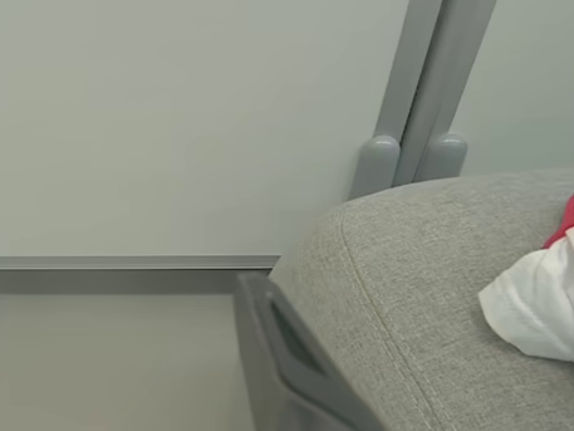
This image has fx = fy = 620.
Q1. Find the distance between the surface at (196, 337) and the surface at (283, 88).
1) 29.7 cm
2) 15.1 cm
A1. 1

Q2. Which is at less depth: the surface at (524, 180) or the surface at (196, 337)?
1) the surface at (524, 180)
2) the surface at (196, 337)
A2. 1

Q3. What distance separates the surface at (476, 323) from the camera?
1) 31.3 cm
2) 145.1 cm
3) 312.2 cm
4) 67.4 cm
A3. 1

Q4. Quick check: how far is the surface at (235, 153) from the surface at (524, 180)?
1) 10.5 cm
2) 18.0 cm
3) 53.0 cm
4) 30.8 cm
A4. 4

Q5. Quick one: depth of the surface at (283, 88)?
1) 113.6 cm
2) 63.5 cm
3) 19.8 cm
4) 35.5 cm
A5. 2

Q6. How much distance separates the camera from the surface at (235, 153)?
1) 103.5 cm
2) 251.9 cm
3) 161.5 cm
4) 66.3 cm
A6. 4

